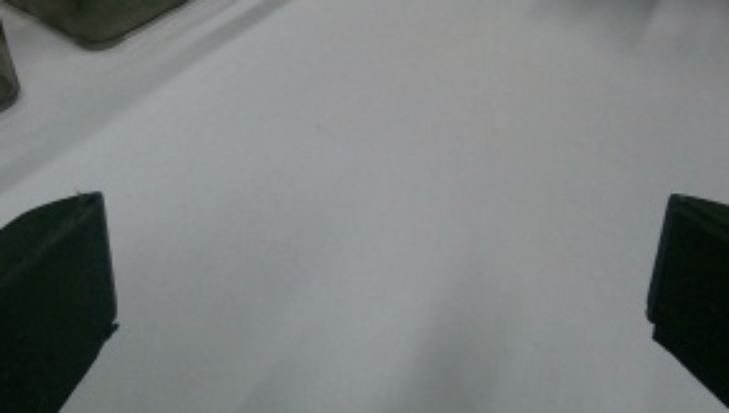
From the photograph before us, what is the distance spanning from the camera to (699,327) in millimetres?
78

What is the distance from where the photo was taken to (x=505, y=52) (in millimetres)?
261

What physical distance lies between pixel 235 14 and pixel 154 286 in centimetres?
14.2

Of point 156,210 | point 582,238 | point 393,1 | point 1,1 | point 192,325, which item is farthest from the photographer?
point 393,1

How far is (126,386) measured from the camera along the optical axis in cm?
13.3

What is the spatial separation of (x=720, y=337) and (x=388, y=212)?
117 mm

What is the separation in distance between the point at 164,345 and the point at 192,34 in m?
0.140

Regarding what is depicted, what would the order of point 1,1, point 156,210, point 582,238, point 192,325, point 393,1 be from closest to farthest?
1. point 192,325
2. point 156,210
3. point 582,238
4. point 1,1
5. point 393,1

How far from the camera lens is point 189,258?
0.521ft

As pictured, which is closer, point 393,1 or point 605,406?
point 605,406

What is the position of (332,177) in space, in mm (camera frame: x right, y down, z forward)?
(-11, -10, 190)

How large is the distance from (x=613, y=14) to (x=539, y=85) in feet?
0.318

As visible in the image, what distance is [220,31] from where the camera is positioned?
0.761ft

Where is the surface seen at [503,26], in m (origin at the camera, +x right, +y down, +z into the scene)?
(0.069, -0.090, 0.276)

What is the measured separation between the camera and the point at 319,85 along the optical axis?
0.220 meters

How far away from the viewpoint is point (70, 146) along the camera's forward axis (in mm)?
177

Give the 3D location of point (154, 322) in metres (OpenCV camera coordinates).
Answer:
(-0.056, 0.031, 0.145)

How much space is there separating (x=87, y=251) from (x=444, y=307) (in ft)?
0.363

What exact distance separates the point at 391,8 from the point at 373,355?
181 mm

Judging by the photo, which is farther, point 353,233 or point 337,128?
point 337,128

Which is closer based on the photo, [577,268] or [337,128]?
[577,268]

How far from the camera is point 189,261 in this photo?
0.159 metres

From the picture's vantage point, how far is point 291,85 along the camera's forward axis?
21.7 cm
